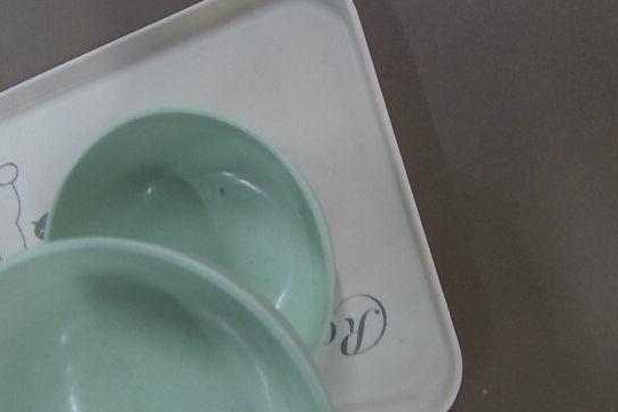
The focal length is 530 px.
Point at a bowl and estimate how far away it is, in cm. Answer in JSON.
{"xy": [183, 181], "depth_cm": 26.1}
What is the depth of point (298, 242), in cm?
24.9
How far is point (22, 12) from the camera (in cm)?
31.1
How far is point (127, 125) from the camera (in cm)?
21.8
